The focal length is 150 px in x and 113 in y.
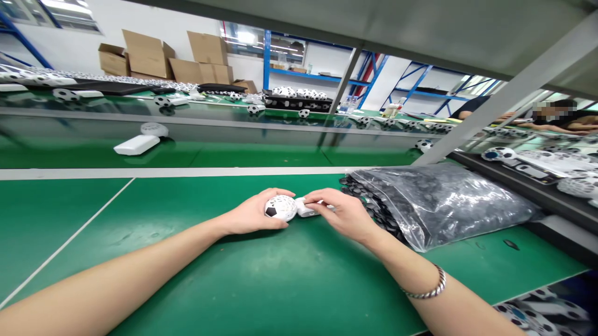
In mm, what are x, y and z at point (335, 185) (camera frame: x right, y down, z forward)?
(109, 62, 388)

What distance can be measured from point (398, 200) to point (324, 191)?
0.230 metres

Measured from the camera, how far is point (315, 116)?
1.138 meters

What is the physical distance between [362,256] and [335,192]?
0.153 m

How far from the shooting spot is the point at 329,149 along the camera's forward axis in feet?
11.504

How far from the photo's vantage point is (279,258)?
22.2 cm

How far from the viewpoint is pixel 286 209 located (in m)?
0.243

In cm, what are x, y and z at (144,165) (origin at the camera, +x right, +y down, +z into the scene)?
(-39.4, -0.9, 38.2)

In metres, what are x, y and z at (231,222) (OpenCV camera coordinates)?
(-0.090, 0.103, 0.209)

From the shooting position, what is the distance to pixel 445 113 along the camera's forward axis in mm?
3987

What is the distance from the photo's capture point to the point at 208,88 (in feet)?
6.133

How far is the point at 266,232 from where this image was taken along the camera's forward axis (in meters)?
0.259

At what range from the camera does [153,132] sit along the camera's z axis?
43.9 centimetres

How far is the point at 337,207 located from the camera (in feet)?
0.680
